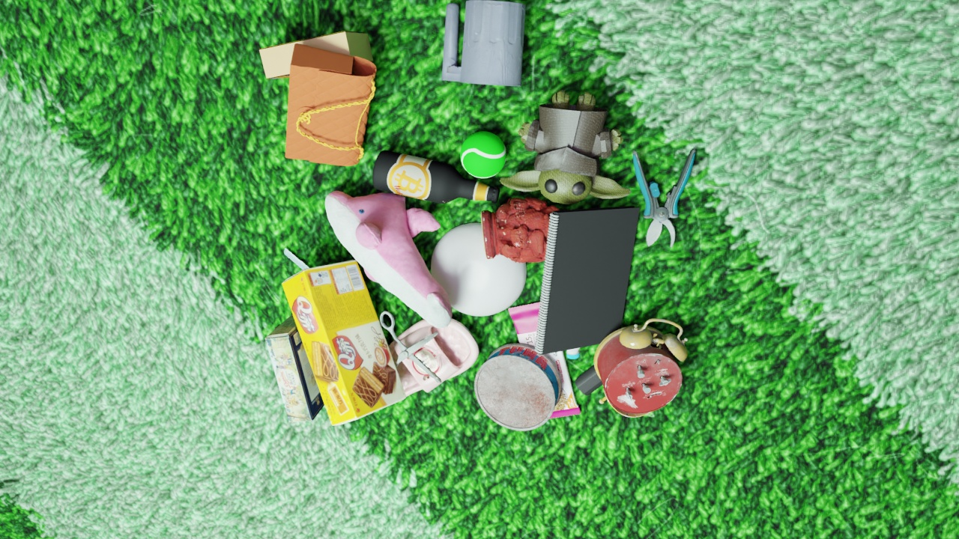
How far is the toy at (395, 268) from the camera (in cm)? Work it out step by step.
Edges: (326, 215), (451, 309)
Real size ≈ 23.0 cm
Size in pixels = √((451 − 326)² + (309 − 215)²) = 156 px
Focal length ≈ 690 px
Depth = focal length × real size ÷ size in pixels = 690 × 23.0 ÷ 156 = 101.7 cm
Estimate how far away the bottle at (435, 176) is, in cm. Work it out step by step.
Edges: (373, 168), (498, 193)
Real size ≈ 18.6 cm
Size in pixels = √((498 − 373)² + (193 − 168)²) = 127 px
Depth = focal length × real size ÷ size in pixels = 690 × 18.6 ÷ 127 = 101.1 cm
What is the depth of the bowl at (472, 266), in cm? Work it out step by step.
Edges: (440, 239), (511, 305)
Real size ≈ 14.7 cm
Size in pixels = √((511 − 440)² + (305 − 239)²) = 97 px
Depth = focal length × real size ÷ size in pixels = 690 × 14.7 ÷ 97 = 104.6 cm
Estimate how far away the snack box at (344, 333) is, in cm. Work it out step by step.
Edges: (316, 267), (370, 413)
Real size ≈ 23.6 cm
Size in pixels = √((370 − 316)² + (413 − 267)²) = 156 px
Depth = focal length × real size ÷ size in pixels = 690 × 23.6 ÷ 156 = 104.4 cm
